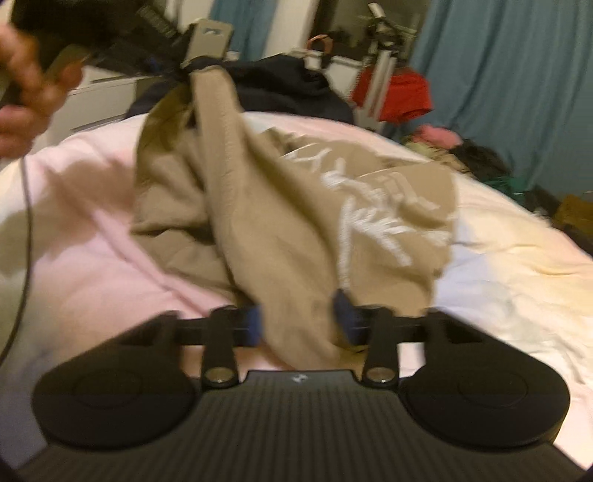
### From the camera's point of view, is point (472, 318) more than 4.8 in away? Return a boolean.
true

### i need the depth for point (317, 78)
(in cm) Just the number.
57.4

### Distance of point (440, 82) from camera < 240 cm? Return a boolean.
true

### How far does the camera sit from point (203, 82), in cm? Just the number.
19.0

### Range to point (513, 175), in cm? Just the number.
127.3

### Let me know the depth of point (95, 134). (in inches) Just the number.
13.2

